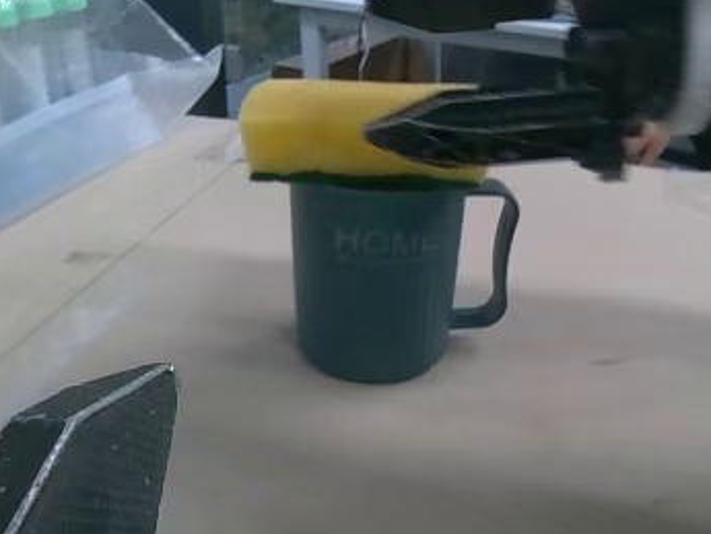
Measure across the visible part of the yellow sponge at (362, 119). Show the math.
Real span ≈ 3.5 cm
Edge pixels: (361, 179), (364, 82)
Span in the image = √((364 - 361)² + (179 - 82)²) = 97 px
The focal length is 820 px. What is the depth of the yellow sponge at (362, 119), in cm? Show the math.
Depth = focal length × real span / span in the image = 820 × 3.5 / 97 = 29.6 cm
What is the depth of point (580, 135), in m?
0.26
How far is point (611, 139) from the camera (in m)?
0.26
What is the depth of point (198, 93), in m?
0.64
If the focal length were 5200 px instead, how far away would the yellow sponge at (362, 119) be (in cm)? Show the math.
Depth = focal length × real span / span in the image = 5200 × 3.5 / 97 = 187.6 cm
